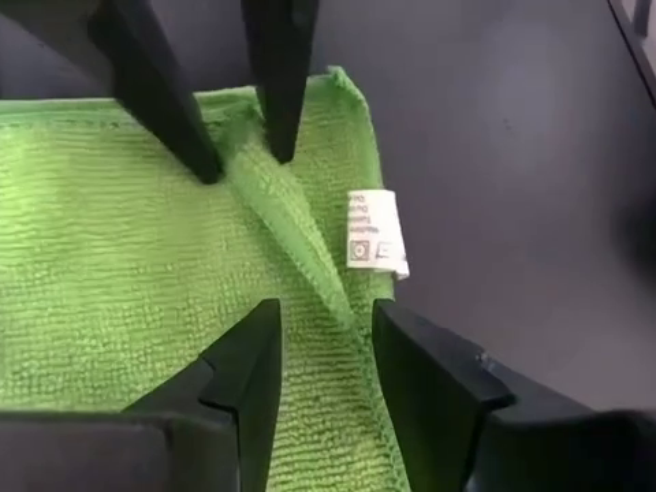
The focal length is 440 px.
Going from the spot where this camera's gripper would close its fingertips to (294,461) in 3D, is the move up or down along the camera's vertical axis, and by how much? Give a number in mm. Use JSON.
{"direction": "down", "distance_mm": 32}

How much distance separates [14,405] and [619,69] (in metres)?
0.23

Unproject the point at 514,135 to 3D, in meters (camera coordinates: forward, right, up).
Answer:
(0.155, 0.063, 0.037)

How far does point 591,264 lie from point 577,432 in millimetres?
126

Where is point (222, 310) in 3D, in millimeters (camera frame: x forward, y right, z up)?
(111, -27, -17)

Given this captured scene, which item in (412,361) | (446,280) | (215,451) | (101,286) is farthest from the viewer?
(446,280)

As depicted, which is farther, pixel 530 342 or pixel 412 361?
pixel 530 342

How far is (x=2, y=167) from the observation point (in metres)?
0.10

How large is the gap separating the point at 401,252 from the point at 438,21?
3.51 inches

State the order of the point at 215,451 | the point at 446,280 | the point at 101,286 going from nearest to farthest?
the point at 215,451 < the point at 101,286 < the point at 446,280

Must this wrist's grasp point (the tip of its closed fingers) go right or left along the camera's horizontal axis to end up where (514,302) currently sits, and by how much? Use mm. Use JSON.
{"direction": "right", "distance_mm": 57}

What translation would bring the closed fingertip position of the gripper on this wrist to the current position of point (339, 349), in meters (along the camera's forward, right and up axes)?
(0.006, 0.003, -0.007)

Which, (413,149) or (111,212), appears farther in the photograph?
(413,149)

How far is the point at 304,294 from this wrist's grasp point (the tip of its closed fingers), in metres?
0.01

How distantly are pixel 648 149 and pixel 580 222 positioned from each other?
0.154 ft

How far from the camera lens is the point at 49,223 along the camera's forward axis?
10.4 centimetres

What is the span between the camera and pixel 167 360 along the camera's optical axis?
0.10 meters

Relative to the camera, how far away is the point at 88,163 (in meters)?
0.11

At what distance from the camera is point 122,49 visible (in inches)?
3.19

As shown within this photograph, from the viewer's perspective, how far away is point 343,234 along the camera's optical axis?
0.408ft

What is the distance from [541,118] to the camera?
0.529 ft

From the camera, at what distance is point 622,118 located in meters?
0.17

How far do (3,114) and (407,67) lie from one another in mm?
120

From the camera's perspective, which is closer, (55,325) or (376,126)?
(55,325)

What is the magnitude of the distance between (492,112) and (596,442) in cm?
13.3

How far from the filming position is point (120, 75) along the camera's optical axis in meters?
0.09

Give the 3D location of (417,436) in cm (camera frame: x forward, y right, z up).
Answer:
(8.1, 1.6, -3.5)
